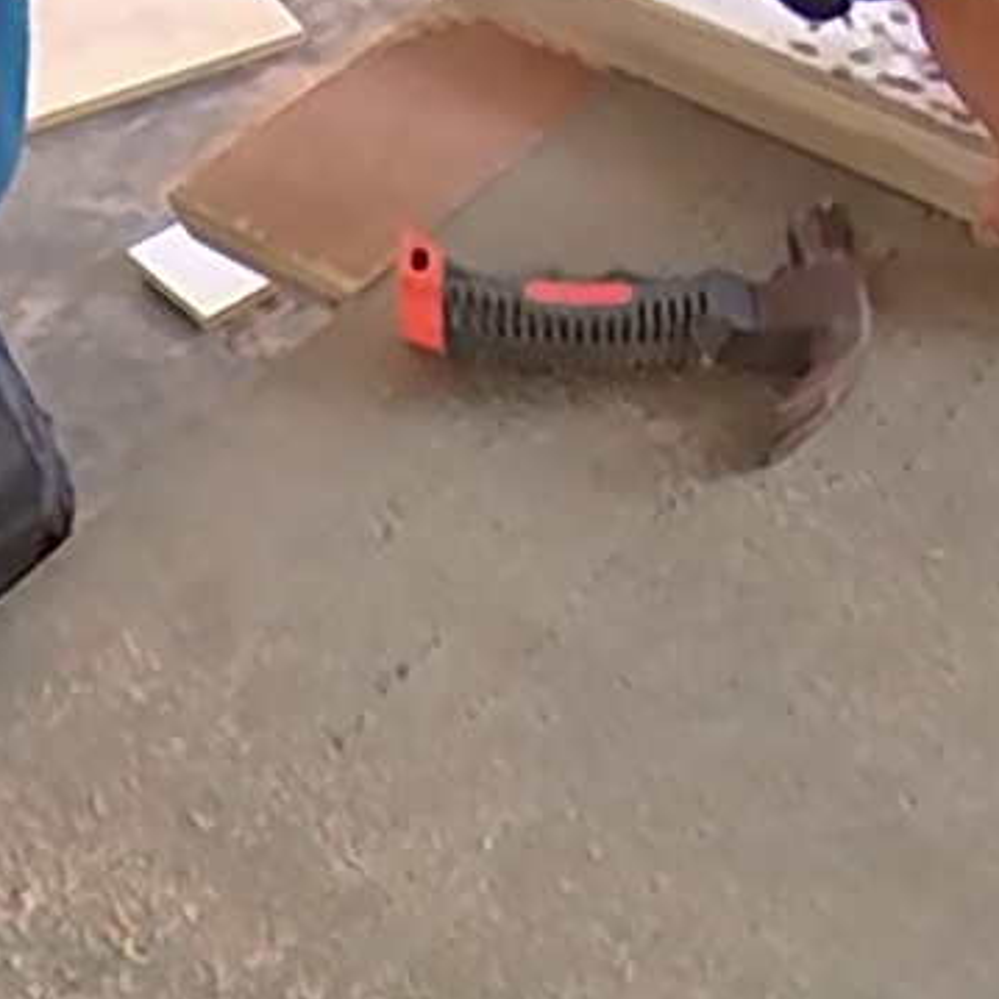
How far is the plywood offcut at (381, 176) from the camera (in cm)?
66.2
